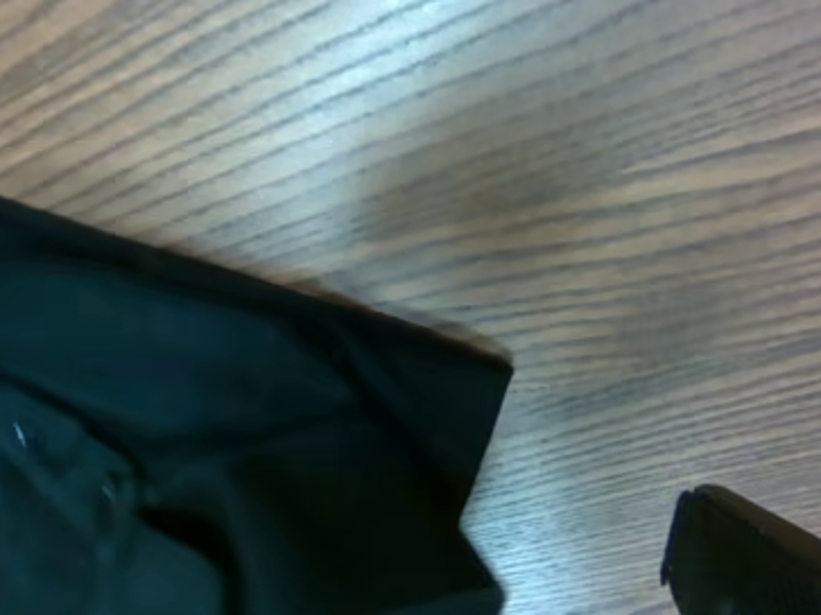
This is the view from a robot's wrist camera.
The shirt located at <195, 414> is located 198 mm from the end effector's fingertips.
